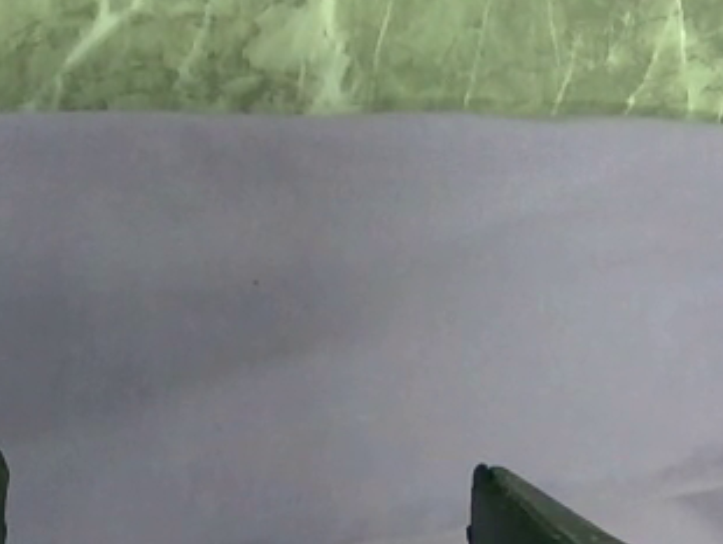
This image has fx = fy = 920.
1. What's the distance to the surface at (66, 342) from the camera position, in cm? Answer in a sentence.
From the lens, the surface at (66, 342) is about 19.9 centimeters away.
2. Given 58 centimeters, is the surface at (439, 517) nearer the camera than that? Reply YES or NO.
YES
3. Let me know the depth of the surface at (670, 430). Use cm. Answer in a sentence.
The surface at (670, 430) lies at roughly 29.2 centimeters from the camera.
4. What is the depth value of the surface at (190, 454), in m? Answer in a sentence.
In this image, the depth of the surface at (190, 454) is roughly 0.215 meters.
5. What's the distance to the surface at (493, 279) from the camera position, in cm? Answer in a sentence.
Seen from the camera, the surface at (493, 279) lies at a depth of 25.3 centimeters.
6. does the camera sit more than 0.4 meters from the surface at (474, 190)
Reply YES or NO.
NO
